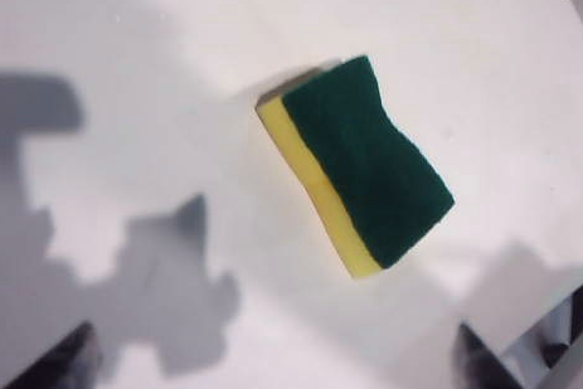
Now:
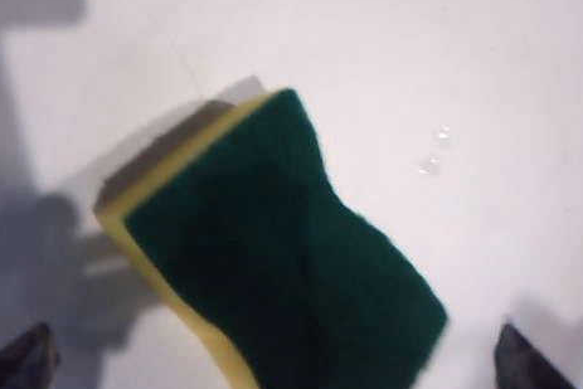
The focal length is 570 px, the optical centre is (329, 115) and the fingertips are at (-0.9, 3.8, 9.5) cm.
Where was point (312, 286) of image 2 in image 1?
[372, 159]
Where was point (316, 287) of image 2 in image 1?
[374, 161]
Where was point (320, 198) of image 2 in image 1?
[378, 116]
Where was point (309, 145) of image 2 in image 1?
[374, 87]
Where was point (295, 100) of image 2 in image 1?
[367, 61]
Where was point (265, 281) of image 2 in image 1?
[346, 149]
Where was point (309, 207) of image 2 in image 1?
[372, 119]
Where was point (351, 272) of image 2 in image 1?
[394, 159]
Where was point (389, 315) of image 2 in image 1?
[416, 188]
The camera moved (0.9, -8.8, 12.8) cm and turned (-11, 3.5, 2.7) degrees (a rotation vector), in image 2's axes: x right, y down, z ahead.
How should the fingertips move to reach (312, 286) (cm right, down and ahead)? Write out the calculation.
In image 1: (372, 159)
Lens distortion: small
Corrected for the turn = (372, 159) rotated by (11, -3.5, -2.7) degrees = (337, 48)
Disparity in y = 48 - 286 = -238 px
Pixels from centre = 48 - 115 = -67 px
Depth = (focal length * move down - pixels from centre * move ahead) / disparity = (570 * (-8.8) - (-67) * 12.8) / (-238) = (-5016 - (-857.6)) / (-238) = -4158.4 / (-238) = 17.5 cm
Right of the camera = (x - centre x) * depth / focal length = (312 - 329) * 17.5 / 570 = -0.5 cm
Down from the camera = (y - centre y) * depth / focal length = (286 - 115) * 17.5 / 570 = 5.2 cm
From the fingertips = (right, down, depth) - fingertips = (-0.5, 5.2, 17.5) - (-0.9, 3.8, 9.5) = (0.4, 1.4, 8.0) cm
Between the fingers? no
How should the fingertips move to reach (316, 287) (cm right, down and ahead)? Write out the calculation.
In image 1: (374, 161)
Lens distortion: small
Corrected for the turn = (374, 161) rotated by (11, -3.5, -2.7) degrees = (339, 50)
Disparity in y = 50 - 287 = -237 px
Pixels from centre = 50 - 115 = -65 px
Depth = (focal length * move down - pixels from centre * move ahead) / disparity = (570 * (-8.8) - (-65) * 12.8) / (-237) = (-5016 - (-832)) / (-237) = -4184 / (-237) = 17.7 cm
Right of the camera = (x - centre x) * depth / focal length = (316 - 329) * 17.7 / 570 = -0.4 cm
Down from the camera = (y - centre y) * depth / focal length = (287 - 115) * 17.7 / 570 = 5.3 cm
From the fingertips = (right, down, depth) - fingertips = (-0.4, 5.3, 17.7) - (-0.9, 3.8, 9.5) = (0.5, 1.5, 8.2) cm
Between the fingers? no
